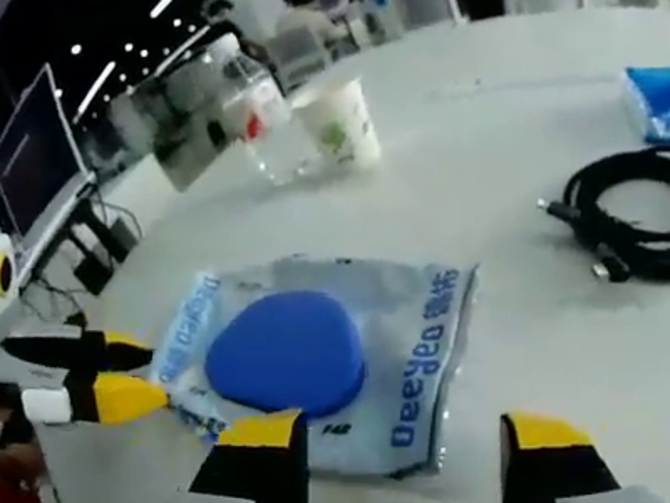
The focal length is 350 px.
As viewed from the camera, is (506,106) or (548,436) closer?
(548,436)

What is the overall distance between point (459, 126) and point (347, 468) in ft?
0.967

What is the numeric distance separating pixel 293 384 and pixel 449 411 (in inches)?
2.97

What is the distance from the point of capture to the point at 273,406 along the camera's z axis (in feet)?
0.529

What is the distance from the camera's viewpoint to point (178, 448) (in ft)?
0.596

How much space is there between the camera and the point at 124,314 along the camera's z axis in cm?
36.2

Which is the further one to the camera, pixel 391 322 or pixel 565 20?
pixel 565 20

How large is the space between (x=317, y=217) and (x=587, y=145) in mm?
222

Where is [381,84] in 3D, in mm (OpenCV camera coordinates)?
(67, -277, 542)

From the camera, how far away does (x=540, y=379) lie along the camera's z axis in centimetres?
11.7

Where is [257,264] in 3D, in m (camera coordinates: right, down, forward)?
(-0.064, 0.010, 0.286)

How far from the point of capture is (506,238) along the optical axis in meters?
0.180

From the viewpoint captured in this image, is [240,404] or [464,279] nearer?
[464,279]

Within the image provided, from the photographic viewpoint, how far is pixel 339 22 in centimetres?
288.5

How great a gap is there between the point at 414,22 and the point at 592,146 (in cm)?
216.2

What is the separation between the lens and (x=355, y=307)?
187mm

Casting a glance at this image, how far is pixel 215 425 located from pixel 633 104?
36.3 centimetres

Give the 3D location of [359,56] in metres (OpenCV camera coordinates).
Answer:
(0.048, -0.557, 0.907)

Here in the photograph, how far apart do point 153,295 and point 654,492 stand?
0.421 m

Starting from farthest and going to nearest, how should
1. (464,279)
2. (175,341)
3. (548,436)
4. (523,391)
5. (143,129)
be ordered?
(143,129) > (175,341) > (464,279) > (523,391) > (548,436)

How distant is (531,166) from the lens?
0.214 meters

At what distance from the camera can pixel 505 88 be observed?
33.4 cm

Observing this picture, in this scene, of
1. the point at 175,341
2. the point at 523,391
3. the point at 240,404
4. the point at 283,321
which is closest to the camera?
the point at 523,391
